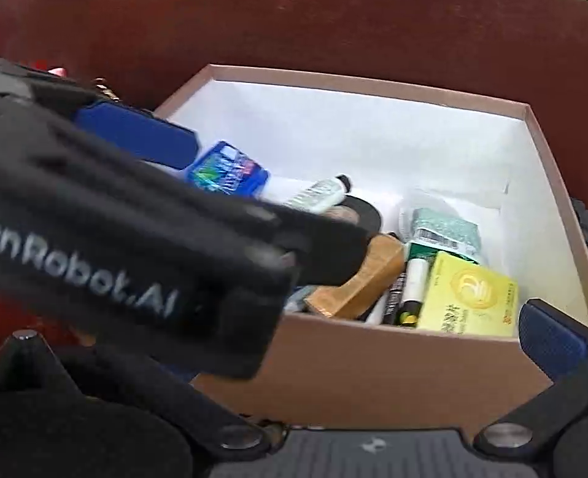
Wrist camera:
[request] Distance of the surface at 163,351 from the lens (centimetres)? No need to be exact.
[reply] Roughly 7 cm from the viewpoint.
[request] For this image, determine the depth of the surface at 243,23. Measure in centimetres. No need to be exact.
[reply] Somewhere near 40 cm.
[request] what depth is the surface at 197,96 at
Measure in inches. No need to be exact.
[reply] About 16 in from the camera.
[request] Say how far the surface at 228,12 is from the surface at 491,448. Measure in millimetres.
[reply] Straight line: 433 mm.
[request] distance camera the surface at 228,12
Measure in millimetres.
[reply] 400 mm, roughly.
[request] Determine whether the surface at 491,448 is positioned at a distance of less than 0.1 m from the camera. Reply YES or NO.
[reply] YES
